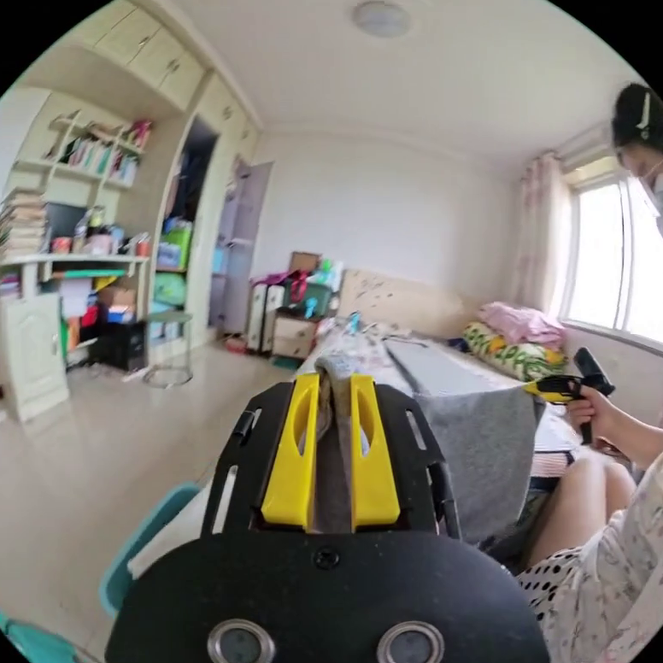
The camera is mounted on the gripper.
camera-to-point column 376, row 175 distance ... 299 centimeters
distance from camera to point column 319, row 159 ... 302 centimeters
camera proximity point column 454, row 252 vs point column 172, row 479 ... Point column 172, row 479
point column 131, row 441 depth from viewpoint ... 104 centimeters
